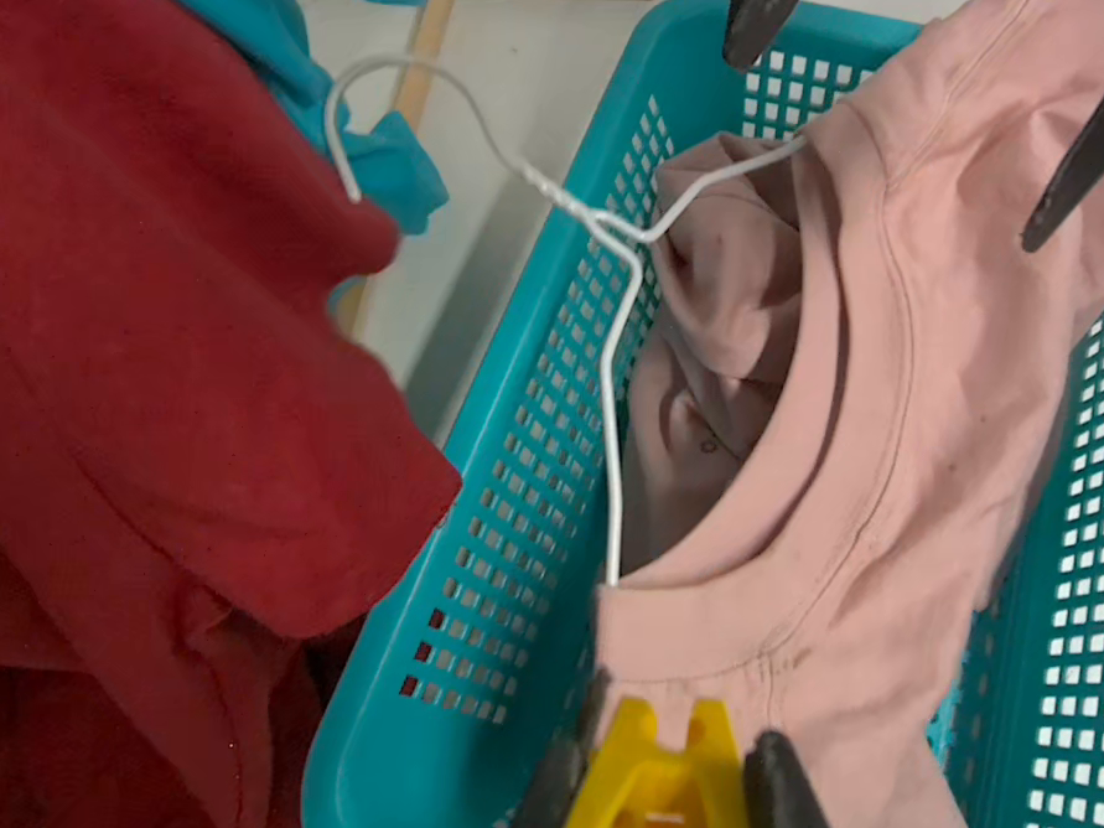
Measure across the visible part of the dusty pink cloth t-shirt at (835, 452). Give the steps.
Physical span ≈ 16.5 cm
Endpoints: (630, 401), (1031, 501)
Apparent span = √((1031 − 630)² + (501 − 401)²) = 413 px
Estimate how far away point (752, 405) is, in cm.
32.8
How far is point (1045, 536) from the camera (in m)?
0.360
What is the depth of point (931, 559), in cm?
26.0
